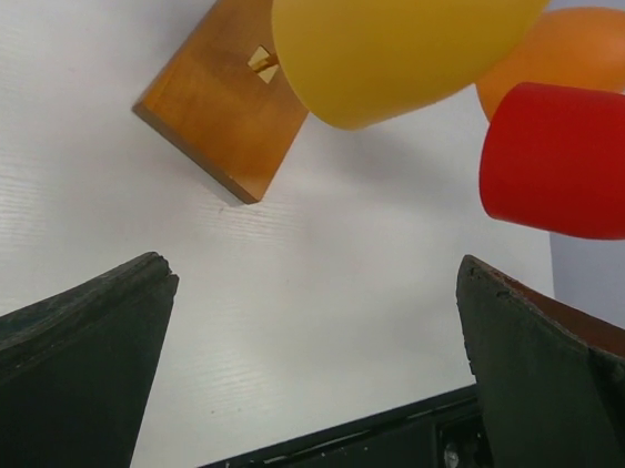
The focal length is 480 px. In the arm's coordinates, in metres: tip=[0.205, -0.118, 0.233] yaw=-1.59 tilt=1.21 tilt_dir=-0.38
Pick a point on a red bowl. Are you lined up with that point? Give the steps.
Red bowl: at (605, 163)
Going straight down, the gripper lands at: (85, 277)
Gap right in the image ~ 0.158 m
Gap up in the image ~ 0.054 m
Image right, in the arm's axes = (cos(yaw), sin(yaw)) = (cos(-1.59), sin(-1.59)) = (-0.019, -1.000)
Image up, in the arm's axes = (-sin(yaw), cos(yaw)) = (1.000, -0.019)
Move = gap right * image right + gap up * image up = 0.158 * (-0.019, -1.000) + 0.054 * (1.000, -0.019) = (0.051, -0.159) m
Target = tip + move = (0.205, -0.118) + (0.051, -0.159) = (0.256, -0.277) m
Length of the move = sqrt(0.051**2 + (-0.159)**2) = 0.167 m
Lined up (within 0.02 m)? 0.167 >= 0.02, so no
